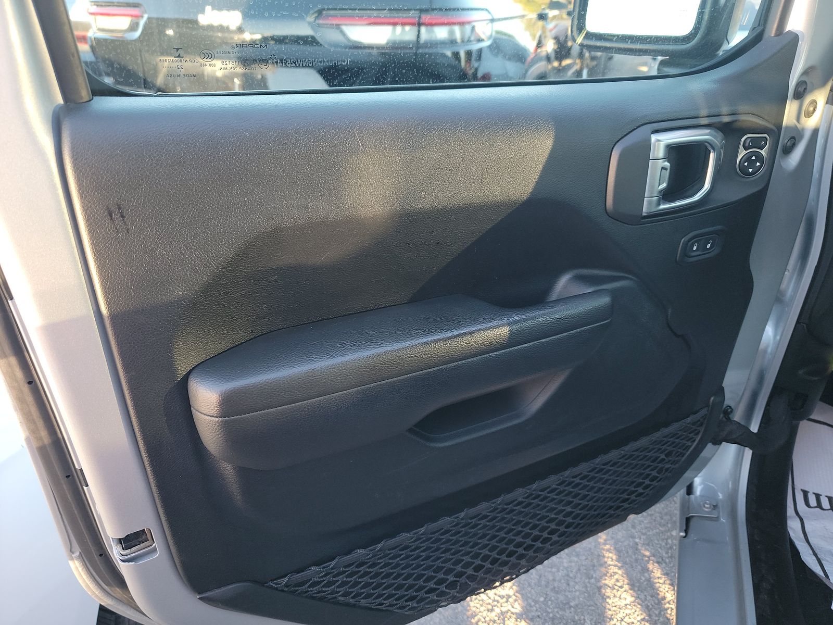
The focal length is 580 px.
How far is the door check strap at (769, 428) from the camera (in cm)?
101.0
